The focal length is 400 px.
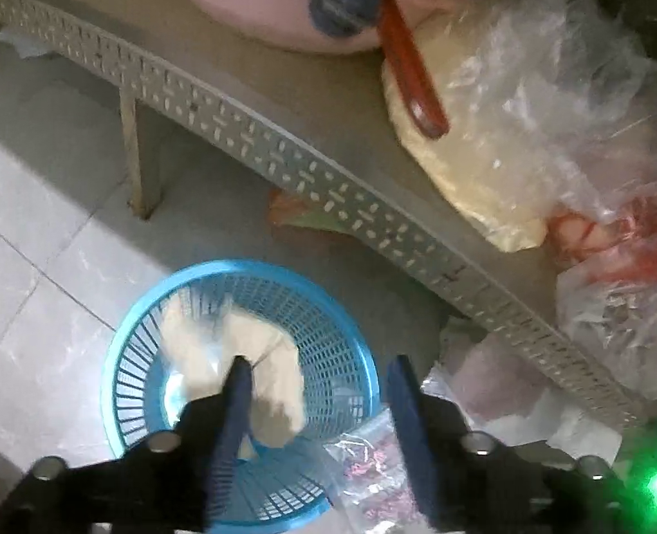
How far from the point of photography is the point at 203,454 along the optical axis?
0.072 m

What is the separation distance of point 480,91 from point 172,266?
18.80 inches

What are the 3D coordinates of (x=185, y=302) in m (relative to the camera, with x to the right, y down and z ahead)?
(-0.133, 0.033, 0.350)

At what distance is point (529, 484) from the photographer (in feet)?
0.203

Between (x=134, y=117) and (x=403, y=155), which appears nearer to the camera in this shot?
(x=403, y=155)

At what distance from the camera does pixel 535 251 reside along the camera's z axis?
10.97 inches

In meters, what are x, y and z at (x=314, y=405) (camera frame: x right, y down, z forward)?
(-0.014, 0.147, 0.401)

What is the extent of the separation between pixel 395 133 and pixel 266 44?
0.116 metres

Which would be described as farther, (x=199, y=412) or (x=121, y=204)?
(x=121, y=204)

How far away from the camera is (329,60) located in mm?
276

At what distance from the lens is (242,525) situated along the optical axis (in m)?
0.286

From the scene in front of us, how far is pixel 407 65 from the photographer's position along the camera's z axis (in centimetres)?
14.5

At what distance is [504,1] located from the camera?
18.3 centimetres

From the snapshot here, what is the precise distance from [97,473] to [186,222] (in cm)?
54.5

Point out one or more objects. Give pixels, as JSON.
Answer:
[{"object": "blue basket", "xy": [134, 355]}, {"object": "tan crumpled paper", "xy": [278, 382]}]

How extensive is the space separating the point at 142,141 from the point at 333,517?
564 millimetres

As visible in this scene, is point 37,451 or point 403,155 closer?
point 403,155

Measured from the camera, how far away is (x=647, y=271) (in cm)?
20.8
